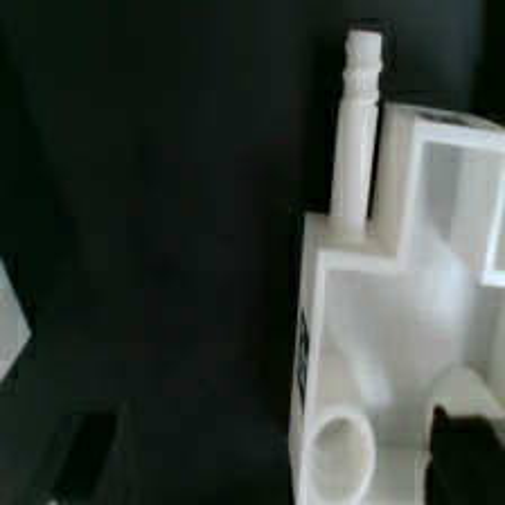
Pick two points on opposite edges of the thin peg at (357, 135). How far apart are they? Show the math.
Physical size ≈ 1.5 cm
Edges: (336, 133), (374, 137)
Size in the image = sqrt((374 - 336)^2 + (137 - 133)^2) = 38 px
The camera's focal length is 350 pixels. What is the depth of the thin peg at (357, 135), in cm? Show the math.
Distance = focal length * physical size / size in the image = 350 * 1.5 / 38 = 13.8 cm
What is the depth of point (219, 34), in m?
0.148
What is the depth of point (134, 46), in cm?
14.8
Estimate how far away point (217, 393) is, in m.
0.180
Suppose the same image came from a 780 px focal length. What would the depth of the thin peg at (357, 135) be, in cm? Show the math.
Distance = focal length * physical size / size in the image = 780 * 1.5 / 38 = 30.8 cm
